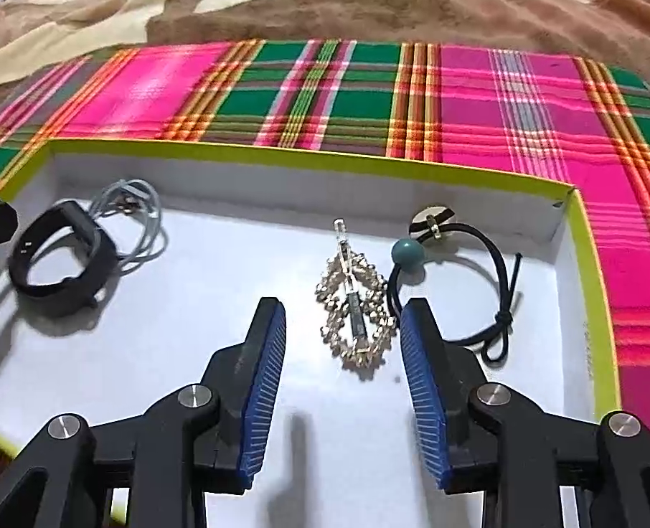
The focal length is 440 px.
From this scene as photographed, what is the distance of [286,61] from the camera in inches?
12.10

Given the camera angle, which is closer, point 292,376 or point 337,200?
point 292,376

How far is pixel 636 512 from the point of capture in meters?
0.048

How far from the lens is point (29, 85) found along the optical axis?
0.344 meters

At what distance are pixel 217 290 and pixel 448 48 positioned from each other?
0.259 meters

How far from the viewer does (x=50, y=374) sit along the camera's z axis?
0.158m

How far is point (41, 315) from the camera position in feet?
0.582

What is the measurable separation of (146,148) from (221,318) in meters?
0.097

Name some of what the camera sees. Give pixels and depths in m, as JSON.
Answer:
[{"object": "gold brooch", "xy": [354, 312], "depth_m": 0.165}, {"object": "white tray", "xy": [214, 294], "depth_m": 0.180}]

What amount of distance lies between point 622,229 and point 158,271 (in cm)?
22.1

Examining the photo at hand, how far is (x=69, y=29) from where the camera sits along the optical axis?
0.563 meters

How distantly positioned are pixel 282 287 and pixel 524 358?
9.9 cm

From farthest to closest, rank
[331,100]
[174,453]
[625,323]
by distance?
1. [331,100]
2. [625,323]
3. [174,453]

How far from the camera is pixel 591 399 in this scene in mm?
119

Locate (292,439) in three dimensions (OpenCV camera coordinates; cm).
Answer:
(-1.1, 6.0, 14.1)

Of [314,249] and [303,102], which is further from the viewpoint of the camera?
[303,102]

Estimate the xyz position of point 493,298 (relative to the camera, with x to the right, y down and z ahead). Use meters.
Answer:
(0.066, 0.015, 0.166)

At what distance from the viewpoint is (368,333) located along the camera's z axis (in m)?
0.162
